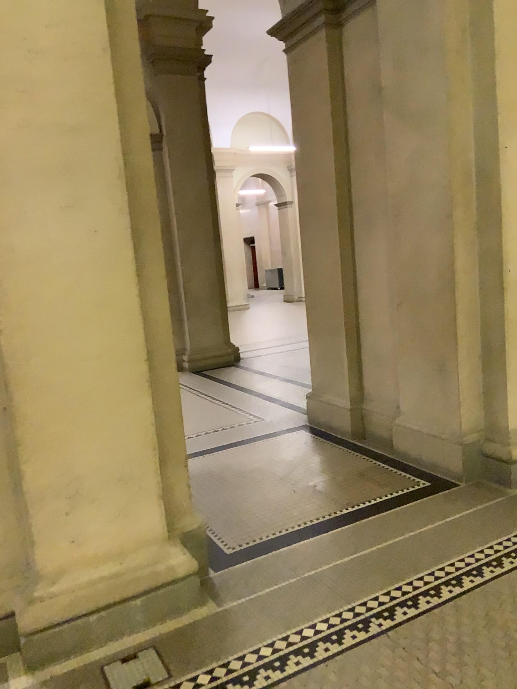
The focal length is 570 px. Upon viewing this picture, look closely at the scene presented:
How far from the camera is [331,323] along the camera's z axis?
14.5 feet

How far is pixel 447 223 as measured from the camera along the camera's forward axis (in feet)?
11.0

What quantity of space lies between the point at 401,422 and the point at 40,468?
2.54 m

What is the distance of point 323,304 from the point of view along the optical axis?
14.5 feet

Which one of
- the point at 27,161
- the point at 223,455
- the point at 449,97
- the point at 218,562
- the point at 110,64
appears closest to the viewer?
the point at 27,161

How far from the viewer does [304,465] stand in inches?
154

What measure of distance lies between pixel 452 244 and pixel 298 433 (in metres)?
1.99

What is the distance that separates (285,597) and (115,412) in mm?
1059

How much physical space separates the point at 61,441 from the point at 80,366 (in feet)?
0.98

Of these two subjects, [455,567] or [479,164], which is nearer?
[455,567]

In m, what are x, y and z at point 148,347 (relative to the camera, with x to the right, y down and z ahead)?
(-0.45, 0.04, 2.33)

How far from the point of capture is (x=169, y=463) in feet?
8.30

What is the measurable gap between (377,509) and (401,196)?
6.30 ft

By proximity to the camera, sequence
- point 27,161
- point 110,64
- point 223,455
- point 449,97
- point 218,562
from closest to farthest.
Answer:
point 27,161 < point 110,64 < point 218,562 < point 449,97 < point 223,455

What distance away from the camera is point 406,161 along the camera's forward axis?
3529 millimetres

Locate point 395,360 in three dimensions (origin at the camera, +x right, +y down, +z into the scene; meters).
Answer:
(0.96, 0.16, 3.96)

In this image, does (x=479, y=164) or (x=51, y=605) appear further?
(x=479, y=164)

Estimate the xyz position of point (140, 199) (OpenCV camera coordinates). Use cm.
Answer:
(-50, -59, 244)

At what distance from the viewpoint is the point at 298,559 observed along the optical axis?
2.70 metres

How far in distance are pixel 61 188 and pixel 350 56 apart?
8.87 feet

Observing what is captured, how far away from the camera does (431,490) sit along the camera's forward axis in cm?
334

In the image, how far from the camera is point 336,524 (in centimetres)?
300

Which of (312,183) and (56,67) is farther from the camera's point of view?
(312,183)
